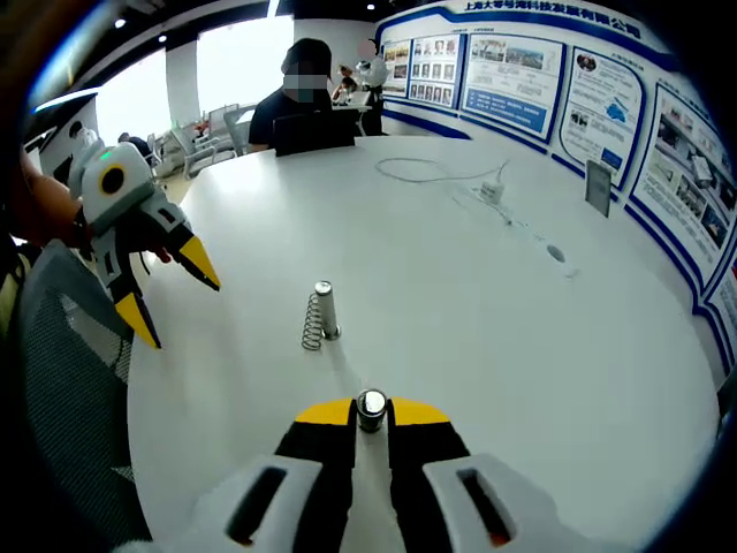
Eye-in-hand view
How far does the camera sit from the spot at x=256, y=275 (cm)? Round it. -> 24 cm
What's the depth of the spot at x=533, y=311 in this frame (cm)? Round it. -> 23 cm
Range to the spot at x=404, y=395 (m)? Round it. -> 0.16 m
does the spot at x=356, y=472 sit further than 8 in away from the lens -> nope
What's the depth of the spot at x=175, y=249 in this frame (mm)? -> 143 mm
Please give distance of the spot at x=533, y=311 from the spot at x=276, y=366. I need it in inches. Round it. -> 10 in
